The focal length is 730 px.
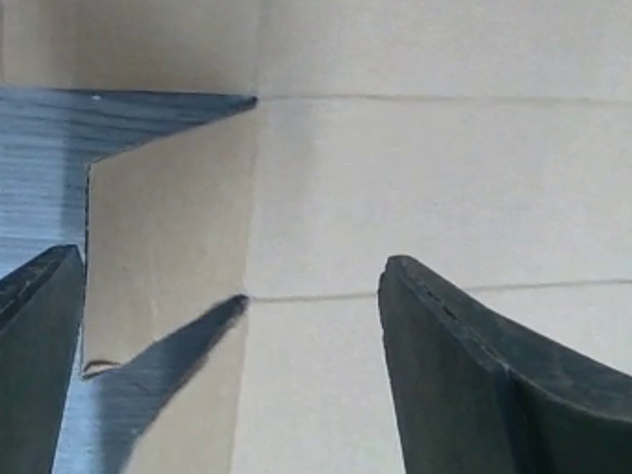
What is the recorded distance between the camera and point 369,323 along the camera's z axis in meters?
0.231

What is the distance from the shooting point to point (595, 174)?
23.1 cm

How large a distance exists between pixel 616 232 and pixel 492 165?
5.7 centimetres

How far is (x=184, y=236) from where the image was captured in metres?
0.191

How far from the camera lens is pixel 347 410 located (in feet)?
0.808

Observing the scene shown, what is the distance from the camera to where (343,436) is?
0.825 feet

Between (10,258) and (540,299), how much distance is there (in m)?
0.167

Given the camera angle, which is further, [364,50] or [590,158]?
[590,158]

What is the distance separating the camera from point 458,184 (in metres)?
0.216

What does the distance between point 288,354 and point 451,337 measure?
0.128 m

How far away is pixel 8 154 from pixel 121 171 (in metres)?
0.028

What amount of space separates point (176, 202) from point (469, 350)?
10.7 cm

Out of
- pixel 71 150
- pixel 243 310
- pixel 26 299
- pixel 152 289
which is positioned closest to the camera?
pixel 26 299

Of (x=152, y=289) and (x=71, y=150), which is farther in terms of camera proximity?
(x=152, y=289)

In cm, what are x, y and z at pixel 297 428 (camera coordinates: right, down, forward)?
(-0.7, 6.2, 24.3)

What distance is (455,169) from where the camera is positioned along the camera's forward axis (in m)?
0.213

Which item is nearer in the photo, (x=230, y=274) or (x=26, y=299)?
(x=26, y=299)

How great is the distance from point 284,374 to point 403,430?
0.100 meters

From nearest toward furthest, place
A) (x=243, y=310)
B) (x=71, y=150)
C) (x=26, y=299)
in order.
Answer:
1. (x=26, y=299)
2. (x=71, y=150)
3. (x=243, y=310)

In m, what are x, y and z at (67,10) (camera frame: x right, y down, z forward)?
(-0.056, -0.051, 0.156)

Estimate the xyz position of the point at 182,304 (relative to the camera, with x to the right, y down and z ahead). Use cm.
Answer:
(-3.7, 1.9, 20.1)

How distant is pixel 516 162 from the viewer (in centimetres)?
21.9

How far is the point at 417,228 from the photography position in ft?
0.719
